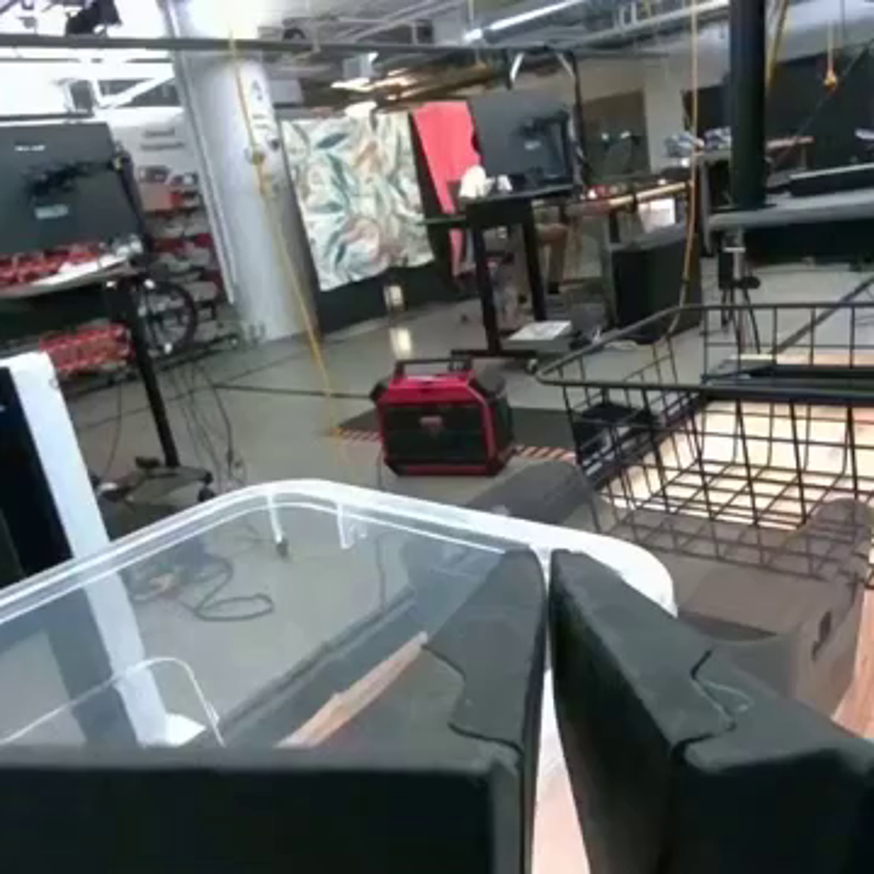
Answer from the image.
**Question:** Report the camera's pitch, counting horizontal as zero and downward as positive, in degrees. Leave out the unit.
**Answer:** 20

